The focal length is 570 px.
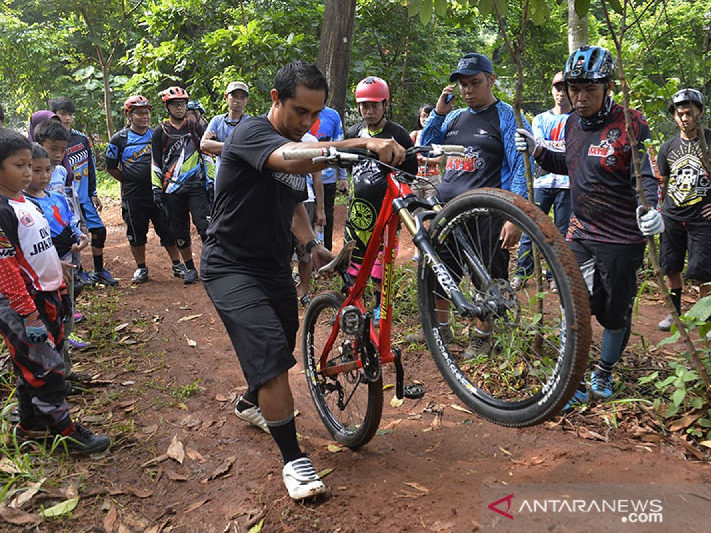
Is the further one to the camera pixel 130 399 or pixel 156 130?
pixel 156 130

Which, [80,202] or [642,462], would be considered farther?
[80,202]

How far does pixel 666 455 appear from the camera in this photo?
3.20m

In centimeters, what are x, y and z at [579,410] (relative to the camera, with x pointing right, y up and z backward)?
(150, -96, -378)

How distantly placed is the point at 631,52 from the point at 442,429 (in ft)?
18.4

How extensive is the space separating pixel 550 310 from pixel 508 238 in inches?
111

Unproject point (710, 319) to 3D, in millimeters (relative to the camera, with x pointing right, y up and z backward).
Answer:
(3281, -489, -5217)

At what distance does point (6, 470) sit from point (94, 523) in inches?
27.7

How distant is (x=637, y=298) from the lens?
3958 mm

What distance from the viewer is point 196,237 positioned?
10.4 m

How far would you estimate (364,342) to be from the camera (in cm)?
320

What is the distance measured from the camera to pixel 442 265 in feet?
8.06

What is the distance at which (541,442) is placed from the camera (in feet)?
11.3

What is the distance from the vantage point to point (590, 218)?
3797 millimetres

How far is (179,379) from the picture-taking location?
15.6 ft

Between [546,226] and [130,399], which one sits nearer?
[546,226]

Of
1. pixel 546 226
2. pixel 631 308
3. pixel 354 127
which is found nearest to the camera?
pixel 546 226

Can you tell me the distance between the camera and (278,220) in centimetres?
323

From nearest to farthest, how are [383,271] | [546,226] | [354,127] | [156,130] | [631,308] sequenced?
[546,226]
[383,271]
[631,308]
[354,127]
[156,130]

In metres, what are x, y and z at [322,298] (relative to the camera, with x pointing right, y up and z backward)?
(-0.22, -0.21, -3.76)

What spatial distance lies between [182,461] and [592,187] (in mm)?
3201

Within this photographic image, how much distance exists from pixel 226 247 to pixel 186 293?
410cm

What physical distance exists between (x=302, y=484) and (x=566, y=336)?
1.62 meters
